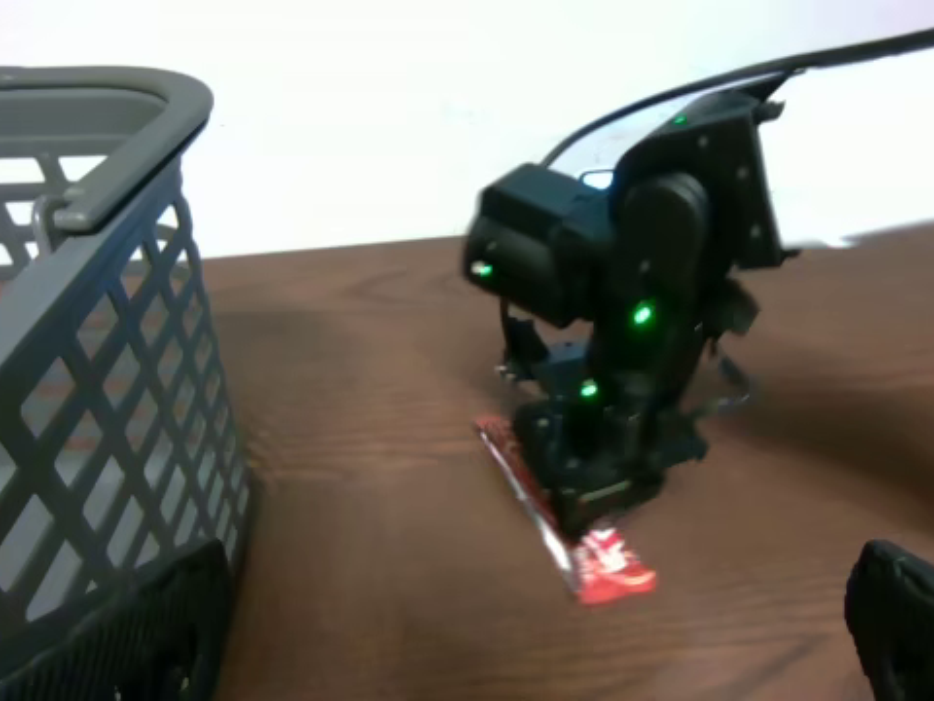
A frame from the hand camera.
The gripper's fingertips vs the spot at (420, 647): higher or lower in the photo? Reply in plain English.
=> The gripper's fingertips are higher in the photo.
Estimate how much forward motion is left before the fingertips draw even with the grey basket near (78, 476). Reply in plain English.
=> The grey basket near (78, 476) lies ahead of the gripper tips, along the gripper axis, by 0.094 metres.
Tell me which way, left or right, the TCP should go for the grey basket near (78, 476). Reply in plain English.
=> Relative to my fingers, the grey basket near (78, 476) is on my left.
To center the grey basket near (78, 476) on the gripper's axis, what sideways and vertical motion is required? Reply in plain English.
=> The in-plane displacement from the gripper axis to the grey basket near (78, 476) amounts to 0.149 metres to the left and 0.054 metres down.
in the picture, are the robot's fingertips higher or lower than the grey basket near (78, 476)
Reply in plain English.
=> In the picture, the robot's fingertips appear lower than the grey basket near (78, 476).
